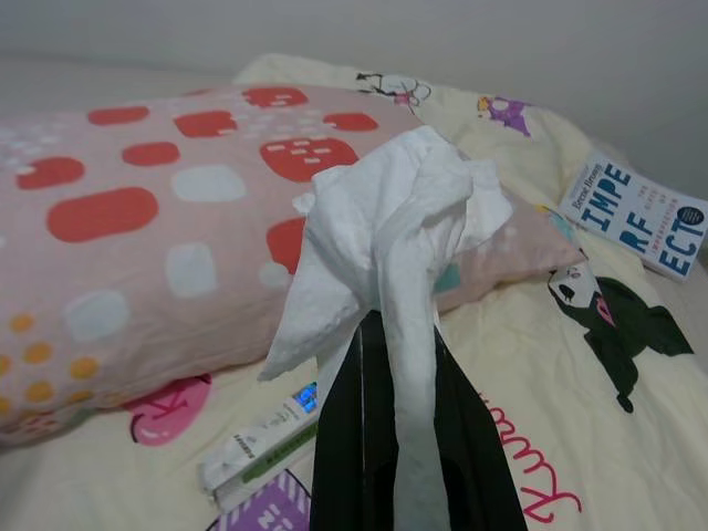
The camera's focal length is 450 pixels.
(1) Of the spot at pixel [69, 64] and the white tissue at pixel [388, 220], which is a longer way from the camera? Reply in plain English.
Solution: Between the spot at pixel [69, 64] and the white tissue at pixel [388, 220], the more distant from the lens is the spot at pixel [69, 64].
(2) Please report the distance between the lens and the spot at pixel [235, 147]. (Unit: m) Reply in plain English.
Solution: The camera's distance to the spot at pixel [235, 147] comes out to 0.422 m.
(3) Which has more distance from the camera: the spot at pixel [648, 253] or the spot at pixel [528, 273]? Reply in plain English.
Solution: Given the spot at pixel [528, 273] and the spot at pixel [648, 253], the farther one from the lens is the spot at pixel [648, 253].
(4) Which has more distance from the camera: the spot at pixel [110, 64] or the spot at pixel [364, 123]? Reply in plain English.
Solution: Depth comparison of the spot at pixel [364, 123] and the spot at pixel [110, 64]: the farther is the spot at pixel [110, 64].
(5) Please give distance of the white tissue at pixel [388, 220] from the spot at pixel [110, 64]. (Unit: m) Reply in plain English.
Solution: The actual distance between the white tissue at pixel [388, 220] and the spot at pixel [110, 64] is close to 1.067 m.
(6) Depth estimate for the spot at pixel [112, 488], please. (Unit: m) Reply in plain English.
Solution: The depth of the spot at pixel [112, 488] is 0.323 m.
